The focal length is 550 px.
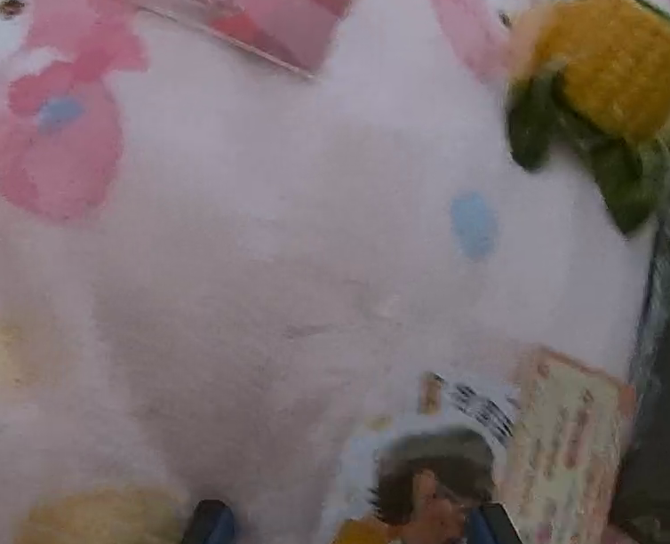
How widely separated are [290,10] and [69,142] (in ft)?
0.217

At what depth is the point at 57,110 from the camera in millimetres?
102

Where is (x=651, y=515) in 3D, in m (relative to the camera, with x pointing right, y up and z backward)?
(0.097, -0.069, -0.133)

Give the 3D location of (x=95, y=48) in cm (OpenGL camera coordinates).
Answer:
(-5.3, 5.3, -10.9)

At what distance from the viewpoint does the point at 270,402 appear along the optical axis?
0.349 feet

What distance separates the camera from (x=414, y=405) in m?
0.121

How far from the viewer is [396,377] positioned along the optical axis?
0.395 ft

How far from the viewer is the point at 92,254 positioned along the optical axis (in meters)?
0.099

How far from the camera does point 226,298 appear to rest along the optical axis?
0.108 meters

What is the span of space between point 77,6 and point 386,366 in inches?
4.44

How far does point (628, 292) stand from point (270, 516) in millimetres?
138

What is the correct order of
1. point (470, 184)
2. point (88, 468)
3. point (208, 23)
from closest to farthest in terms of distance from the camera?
point (88, 468) → point (208, 23) → point (470, 184)

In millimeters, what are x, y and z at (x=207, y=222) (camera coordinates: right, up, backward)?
(-26, 11, -110)

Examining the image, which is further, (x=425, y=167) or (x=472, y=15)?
(x=472, y=15)

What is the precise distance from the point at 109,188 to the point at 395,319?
6.9 centimetres

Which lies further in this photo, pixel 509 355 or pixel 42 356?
pixel 509 355

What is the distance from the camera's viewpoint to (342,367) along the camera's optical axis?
115mm

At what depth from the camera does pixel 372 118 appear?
0.134 meters

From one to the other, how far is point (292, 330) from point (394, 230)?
3.6cm

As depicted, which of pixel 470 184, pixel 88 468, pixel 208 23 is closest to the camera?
pixel 88 468

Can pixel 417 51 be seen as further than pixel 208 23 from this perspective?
Yes

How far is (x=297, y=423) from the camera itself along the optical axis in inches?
4.25

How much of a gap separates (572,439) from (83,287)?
0.129m
